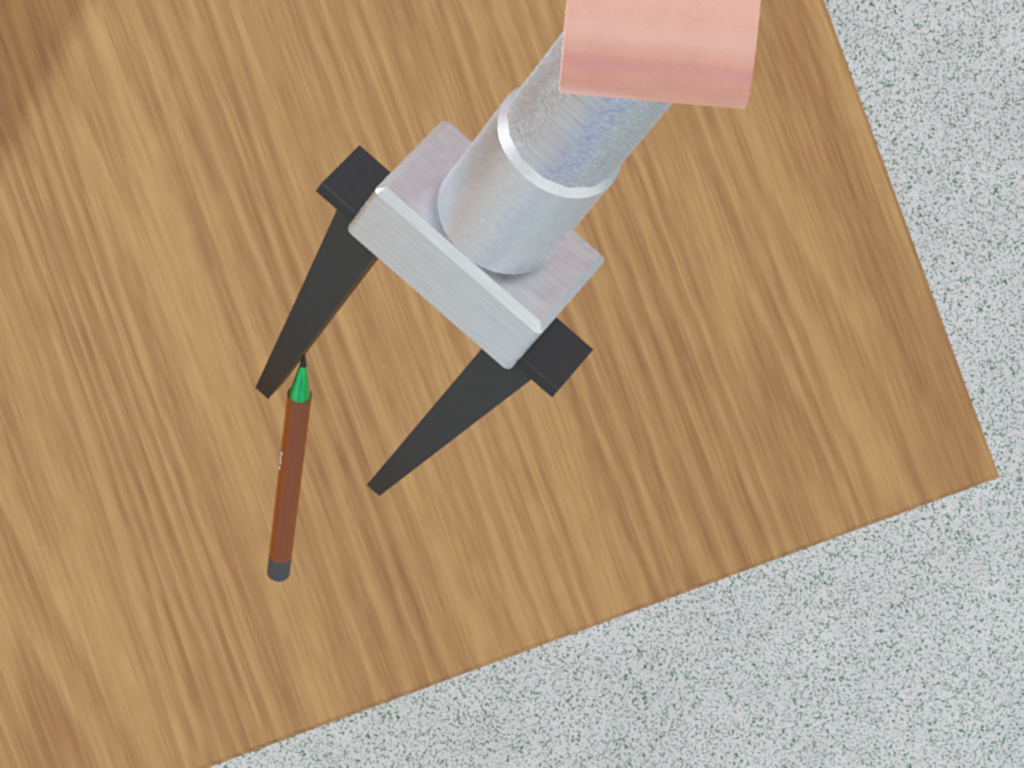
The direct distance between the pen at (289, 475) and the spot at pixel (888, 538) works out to 1.01 meters.
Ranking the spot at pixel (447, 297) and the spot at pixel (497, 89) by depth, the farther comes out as the spot at pixel (497, 89).
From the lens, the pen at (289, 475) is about 1.23 meters away.
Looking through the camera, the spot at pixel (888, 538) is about 2.18 meters away.
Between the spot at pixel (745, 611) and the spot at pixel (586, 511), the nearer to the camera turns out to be the spot at pixel (586, 511).
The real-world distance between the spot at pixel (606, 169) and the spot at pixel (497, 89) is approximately 0.33 meters.
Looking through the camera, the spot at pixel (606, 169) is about 1.02 meters away.
